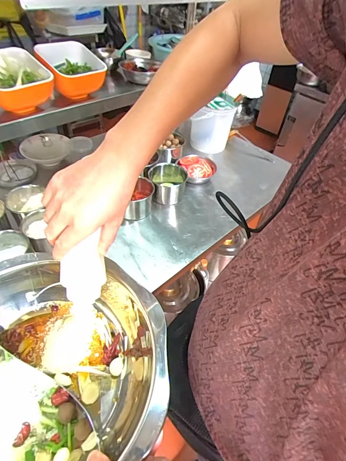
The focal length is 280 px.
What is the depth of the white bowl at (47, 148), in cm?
104.8
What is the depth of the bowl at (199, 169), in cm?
108.4
